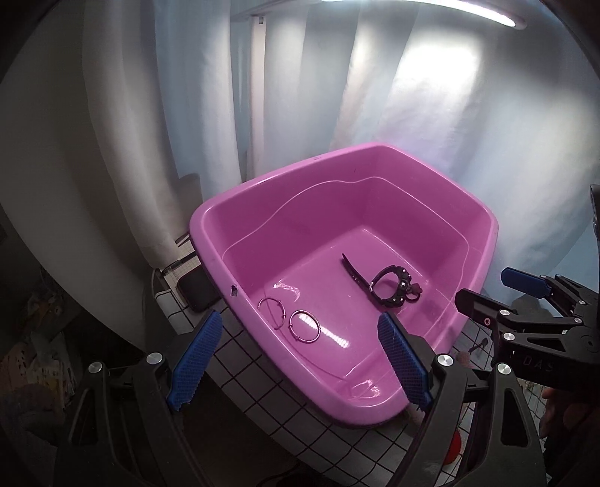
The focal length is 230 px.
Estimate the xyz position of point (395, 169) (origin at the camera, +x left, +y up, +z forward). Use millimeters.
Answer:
(-167, 144, 362)

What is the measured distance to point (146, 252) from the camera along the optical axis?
335 mm

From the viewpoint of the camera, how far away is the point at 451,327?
147mm

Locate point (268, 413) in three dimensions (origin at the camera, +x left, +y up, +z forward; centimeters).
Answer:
(4.3, -21.5, 24.8)

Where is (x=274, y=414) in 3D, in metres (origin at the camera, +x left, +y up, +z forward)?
(0.034, -0.216, 0.246)

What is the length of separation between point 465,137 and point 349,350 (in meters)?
0.38

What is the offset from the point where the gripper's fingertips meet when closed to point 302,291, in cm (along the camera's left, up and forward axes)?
(-0.3, -3.2, 24.0)

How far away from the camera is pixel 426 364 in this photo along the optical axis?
70 mm

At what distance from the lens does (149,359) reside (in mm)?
66

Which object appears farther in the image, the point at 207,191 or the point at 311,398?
the point at 207,191

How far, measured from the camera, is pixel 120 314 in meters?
0.40

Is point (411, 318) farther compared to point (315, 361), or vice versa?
point (411, 318)

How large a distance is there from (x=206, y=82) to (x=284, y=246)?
263 millimetres

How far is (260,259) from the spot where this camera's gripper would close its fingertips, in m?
0.20

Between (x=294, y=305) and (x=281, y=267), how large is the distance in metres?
0.07

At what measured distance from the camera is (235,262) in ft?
0.94

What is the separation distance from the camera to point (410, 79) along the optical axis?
0.25m

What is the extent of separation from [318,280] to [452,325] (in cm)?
25.6

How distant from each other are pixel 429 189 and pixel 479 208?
3.73 inches

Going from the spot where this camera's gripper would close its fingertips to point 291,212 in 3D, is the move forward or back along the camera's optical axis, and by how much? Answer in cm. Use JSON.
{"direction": "forward", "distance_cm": 18.5}

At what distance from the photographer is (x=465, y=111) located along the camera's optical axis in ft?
0.73

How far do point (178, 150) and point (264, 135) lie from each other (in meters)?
0.15

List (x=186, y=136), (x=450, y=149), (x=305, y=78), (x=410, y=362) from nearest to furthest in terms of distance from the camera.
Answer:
(x=410, y=362) < (x=450, y=149) < (x=186, y=136) < (x=305, y=78)

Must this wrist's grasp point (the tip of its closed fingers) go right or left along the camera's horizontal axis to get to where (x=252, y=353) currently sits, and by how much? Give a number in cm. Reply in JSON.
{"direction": "left", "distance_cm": 7.0}

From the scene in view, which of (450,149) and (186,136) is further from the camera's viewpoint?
(186,136)

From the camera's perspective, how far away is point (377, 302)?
14.21 inches

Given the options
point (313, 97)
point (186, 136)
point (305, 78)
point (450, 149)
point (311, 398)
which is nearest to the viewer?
point (311, 398)
